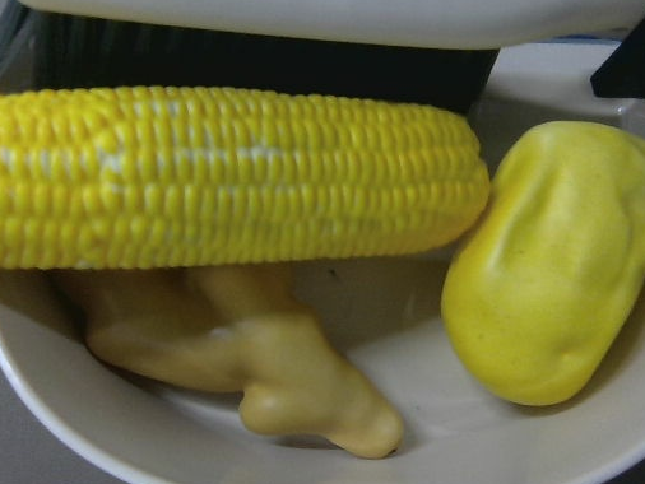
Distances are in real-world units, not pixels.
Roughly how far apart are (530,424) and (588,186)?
76 millimetres

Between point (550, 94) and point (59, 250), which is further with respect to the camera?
point (550, 94)

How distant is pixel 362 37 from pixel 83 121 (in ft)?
0.253

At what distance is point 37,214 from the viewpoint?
0.440ft

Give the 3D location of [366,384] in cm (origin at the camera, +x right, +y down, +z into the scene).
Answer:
(1.4, 4.4, 18.4)

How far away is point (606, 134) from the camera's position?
17.4 centimetres

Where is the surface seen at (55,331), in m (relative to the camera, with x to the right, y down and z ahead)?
(-0.077, 0.026, 0.173)

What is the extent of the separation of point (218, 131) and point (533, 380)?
112 millimetres

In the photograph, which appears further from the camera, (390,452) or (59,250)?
(390,452)

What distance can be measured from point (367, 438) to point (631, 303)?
0.286 ft

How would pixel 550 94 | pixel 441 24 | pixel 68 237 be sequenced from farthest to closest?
pixel 550 94 > pixel 441 24 > pixel 68 237

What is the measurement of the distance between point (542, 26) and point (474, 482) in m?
0.133

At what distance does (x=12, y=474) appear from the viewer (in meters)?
0.195

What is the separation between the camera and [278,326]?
17.3 centimetres

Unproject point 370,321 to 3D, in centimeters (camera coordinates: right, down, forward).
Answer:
(1.7, 2.8, 20.6)

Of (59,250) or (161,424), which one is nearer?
(59,250)

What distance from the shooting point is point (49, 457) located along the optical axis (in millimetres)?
197

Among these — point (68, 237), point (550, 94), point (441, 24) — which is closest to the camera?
point (68, 237)

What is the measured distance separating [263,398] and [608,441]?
98mm

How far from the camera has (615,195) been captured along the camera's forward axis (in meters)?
0.168

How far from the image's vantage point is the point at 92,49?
0.163 meters

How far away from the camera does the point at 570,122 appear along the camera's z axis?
0.586 feet

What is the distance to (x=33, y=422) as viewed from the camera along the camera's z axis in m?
0.199
